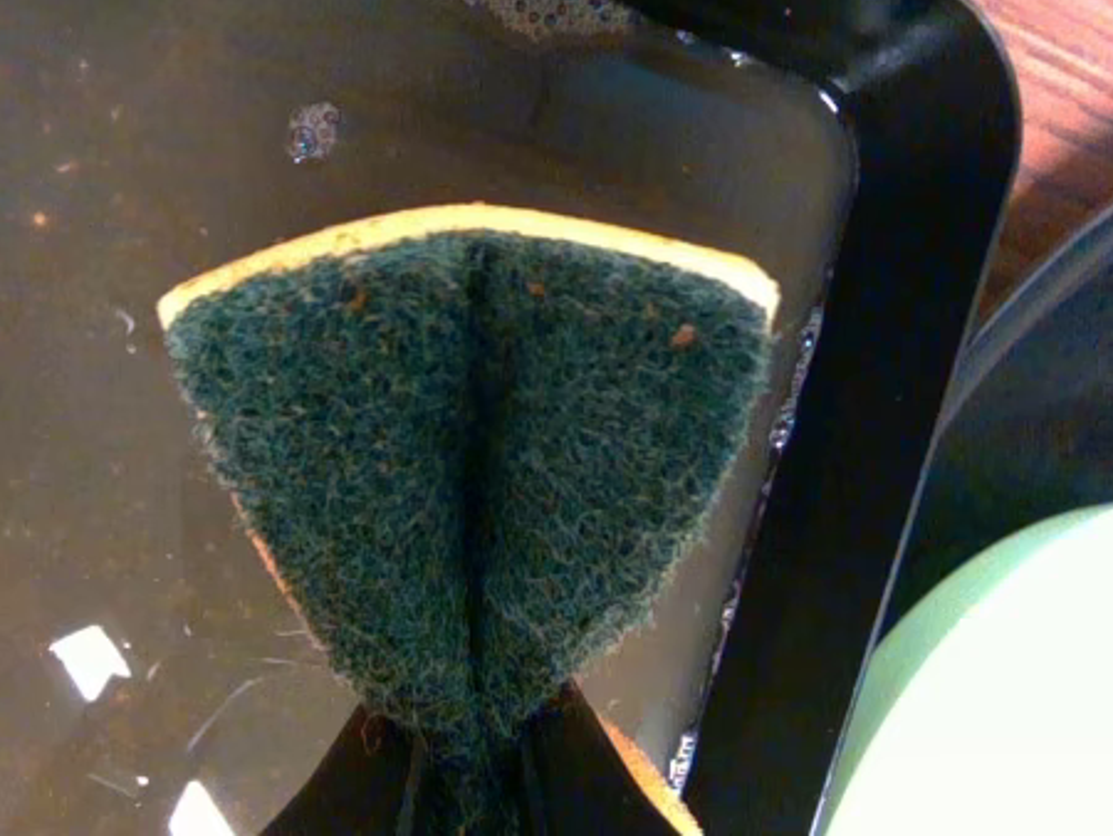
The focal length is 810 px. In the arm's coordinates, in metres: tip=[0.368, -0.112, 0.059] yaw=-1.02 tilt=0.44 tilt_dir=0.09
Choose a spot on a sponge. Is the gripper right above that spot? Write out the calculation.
Sponge: at (473, 369)
Spot straight below the gripper: (465, 677)
Gap right in the image ≈ -0.003 m
Gap up in the image ≈ 0.037 m
Image right, in the arm's axes = (cos(yaw), sin(yaw)) = (cos(-1.02), sin(-1.02)) = (0.523, -0.852)
Image up, in the arm's axes = (-sin(yaw), cos(yaw)) = (0.852, 0.523)
Move = gap right × image right + gap up × image up = -0.003 × (0.523, -0.852) + 0.037 × (0.852, 0.523) = (0.030, 0.022) m
Goal = tip + move = (0.368, -0.112) + (0.030, 0.022) = (0.398, -0.090) m
Distance to move = √(0.030² + 0.022²) = 0.037 m
Lined up (within 0.02 m)? 0.037 ≥ 0.02, so no
